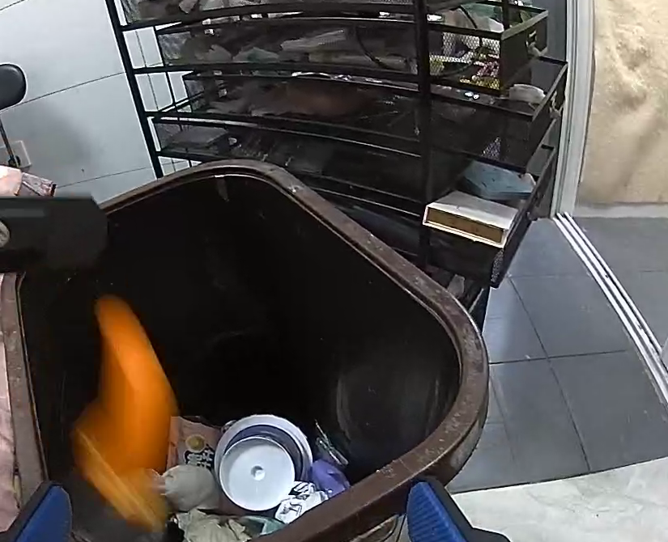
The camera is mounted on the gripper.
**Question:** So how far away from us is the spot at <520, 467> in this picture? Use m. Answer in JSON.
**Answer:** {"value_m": 0.84}

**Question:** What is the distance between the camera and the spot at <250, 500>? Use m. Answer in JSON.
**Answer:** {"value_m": 0.38}

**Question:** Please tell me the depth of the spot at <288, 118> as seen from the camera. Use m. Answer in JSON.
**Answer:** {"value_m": 0.62}

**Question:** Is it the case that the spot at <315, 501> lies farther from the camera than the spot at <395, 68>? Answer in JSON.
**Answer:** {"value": false}

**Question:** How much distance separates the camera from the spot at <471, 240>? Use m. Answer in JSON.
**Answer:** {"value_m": 0.52}

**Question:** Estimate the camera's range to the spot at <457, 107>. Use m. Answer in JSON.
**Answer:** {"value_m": 0.49}

